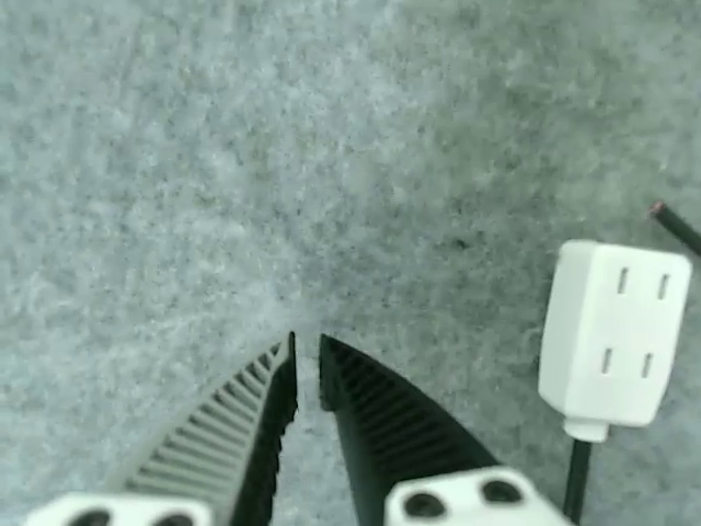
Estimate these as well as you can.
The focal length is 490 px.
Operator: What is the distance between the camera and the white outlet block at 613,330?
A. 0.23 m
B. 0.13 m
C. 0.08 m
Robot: B.
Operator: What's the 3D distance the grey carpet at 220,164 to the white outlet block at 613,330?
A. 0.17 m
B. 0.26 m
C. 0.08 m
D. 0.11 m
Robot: D.
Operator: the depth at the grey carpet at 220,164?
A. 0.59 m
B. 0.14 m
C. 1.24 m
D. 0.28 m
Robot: B.
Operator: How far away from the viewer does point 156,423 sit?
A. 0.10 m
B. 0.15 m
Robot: B.
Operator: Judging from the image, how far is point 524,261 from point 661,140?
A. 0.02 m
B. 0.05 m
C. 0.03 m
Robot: B.
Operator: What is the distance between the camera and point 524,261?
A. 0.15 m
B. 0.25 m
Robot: A.
